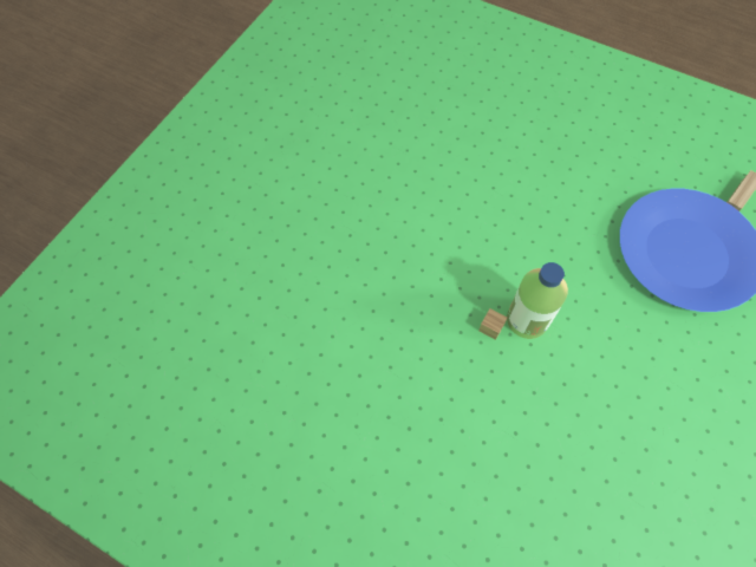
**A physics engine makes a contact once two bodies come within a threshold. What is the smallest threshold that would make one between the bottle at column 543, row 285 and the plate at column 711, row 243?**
Approx. 14.2 cm.

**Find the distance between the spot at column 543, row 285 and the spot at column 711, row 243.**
Approx. 36.4 cm.

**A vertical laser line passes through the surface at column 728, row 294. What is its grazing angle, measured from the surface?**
Approx. 68 deg.

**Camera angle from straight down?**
Approx. 27 deg.

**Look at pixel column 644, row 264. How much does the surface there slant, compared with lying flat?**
Approx. 21 deg.

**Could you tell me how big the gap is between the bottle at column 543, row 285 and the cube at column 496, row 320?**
Approx. 0.6 cm.

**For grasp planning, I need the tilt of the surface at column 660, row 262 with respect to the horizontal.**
Approx. 0 deg.

